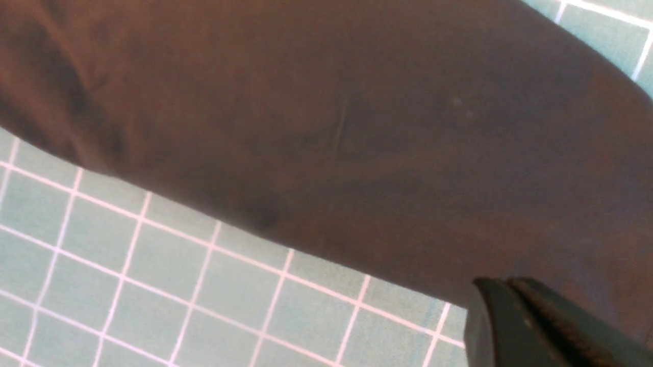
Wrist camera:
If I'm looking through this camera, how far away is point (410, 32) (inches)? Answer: ~10.3 inches
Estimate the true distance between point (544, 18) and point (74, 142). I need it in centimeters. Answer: ~28.9 centimeters
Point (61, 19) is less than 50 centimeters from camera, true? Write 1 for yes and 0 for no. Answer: 1
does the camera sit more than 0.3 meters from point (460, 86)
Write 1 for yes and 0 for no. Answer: 0
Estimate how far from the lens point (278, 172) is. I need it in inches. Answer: ~11.0 inches
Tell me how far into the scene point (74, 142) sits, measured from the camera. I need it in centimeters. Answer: ~29.6 centimeters
